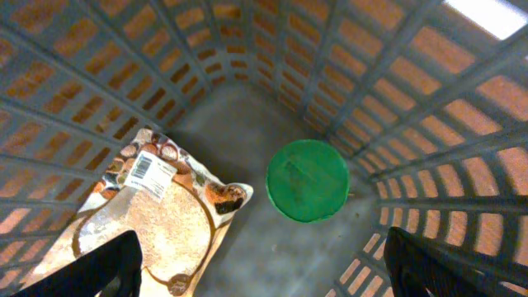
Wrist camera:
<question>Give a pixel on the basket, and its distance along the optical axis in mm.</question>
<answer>429,123, 153 mm</answer>
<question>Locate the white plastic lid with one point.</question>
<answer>Not in view</answer>
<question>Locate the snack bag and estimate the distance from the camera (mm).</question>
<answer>157,222, 274 mm</answer>
